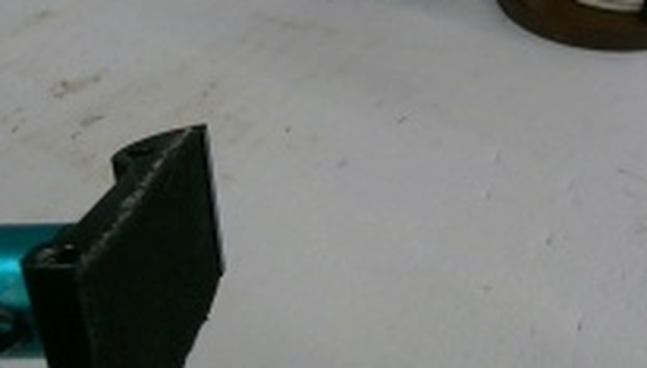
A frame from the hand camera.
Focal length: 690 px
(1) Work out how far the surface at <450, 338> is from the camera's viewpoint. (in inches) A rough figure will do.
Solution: Seen from the camera, the surface at <450, 338> lies at a depth of 7 inches.
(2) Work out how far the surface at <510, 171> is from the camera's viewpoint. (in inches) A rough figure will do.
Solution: Seen from the camera, the surface at <510, 171> lies at a depth of 9 inches.
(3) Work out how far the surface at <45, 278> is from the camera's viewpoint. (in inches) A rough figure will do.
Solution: Seen from the camera, the surface at <45, 278> lies at a depth of 3 inches.
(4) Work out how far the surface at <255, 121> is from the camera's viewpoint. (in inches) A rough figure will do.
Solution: Seen from the camera, the surface at <255, 121> lies at a depth of 11 inches.
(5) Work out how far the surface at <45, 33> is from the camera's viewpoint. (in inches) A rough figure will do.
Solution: Seen from the camera, the surface at <45, 33> lies at a depth of 14 inches.
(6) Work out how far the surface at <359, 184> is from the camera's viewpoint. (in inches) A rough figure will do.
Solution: Seen from the camera, the surface at <359, 184> lies at a depth of 9 inches.
